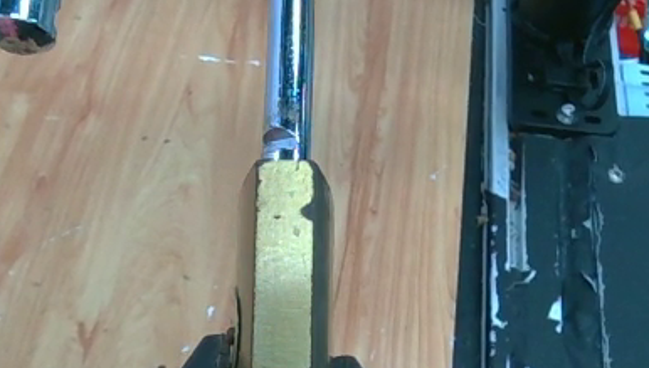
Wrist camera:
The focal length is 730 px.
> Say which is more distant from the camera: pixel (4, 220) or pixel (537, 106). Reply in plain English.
Pixel (537, 106) is the farther one.
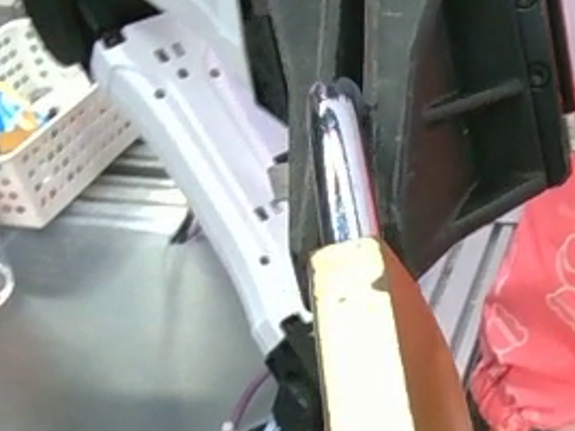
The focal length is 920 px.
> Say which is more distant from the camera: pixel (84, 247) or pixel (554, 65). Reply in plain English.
Pixel (84, 247) is the farther one.
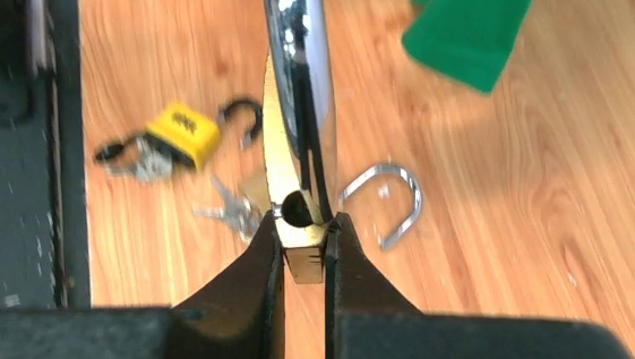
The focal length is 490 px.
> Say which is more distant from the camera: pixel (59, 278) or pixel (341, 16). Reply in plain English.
Pixel (341, 16) is the farther one.
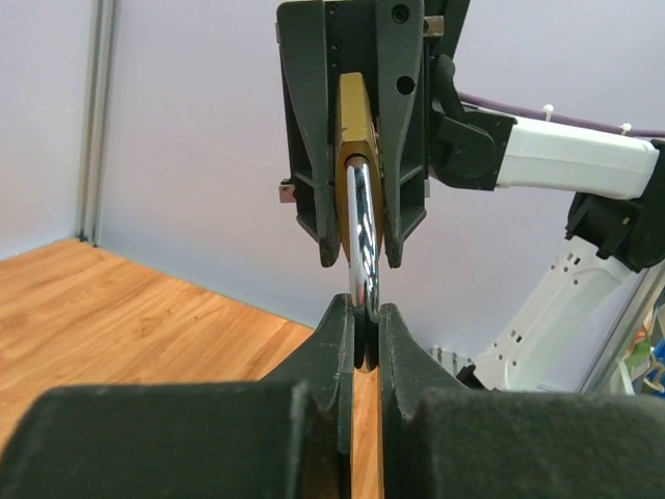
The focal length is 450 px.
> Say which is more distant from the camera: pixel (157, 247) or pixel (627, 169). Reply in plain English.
Pixel (157, 247) is the farther one.
